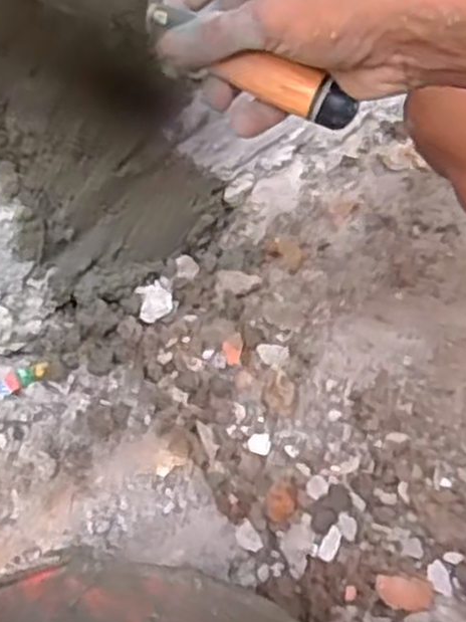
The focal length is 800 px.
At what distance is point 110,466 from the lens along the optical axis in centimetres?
69.8

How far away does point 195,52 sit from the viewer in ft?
1.276

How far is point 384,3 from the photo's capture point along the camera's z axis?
0.351m

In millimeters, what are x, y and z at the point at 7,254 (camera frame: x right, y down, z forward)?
(-191, -48, 679)

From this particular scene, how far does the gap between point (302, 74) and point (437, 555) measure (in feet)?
1.458

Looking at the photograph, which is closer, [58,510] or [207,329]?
[58,510]

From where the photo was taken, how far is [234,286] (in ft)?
2.639

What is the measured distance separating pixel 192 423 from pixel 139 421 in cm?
4.8

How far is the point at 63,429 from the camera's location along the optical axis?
71.2cm

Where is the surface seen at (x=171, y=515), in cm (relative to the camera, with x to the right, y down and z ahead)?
(-5.1, 16.9, 68.2)

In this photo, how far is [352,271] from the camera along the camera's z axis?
81.1cm

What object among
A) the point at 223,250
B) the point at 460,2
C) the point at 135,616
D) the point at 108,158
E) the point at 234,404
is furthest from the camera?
the point at 223,250

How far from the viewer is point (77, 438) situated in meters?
0.713

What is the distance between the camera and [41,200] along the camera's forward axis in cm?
66.8

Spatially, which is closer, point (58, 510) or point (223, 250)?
point (58, 510)

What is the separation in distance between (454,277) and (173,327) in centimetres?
29.3

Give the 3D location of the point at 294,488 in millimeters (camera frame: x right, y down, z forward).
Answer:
(52, 149, 688)

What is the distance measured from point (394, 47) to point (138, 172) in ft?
1.214

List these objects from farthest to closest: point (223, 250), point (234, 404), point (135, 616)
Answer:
point (223, 250)
point (234, 404)
point (135, 616)

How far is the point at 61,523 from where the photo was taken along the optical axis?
2.204 ft

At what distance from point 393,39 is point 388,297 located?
0.468m

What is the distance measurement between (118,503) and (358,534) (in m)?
0.202
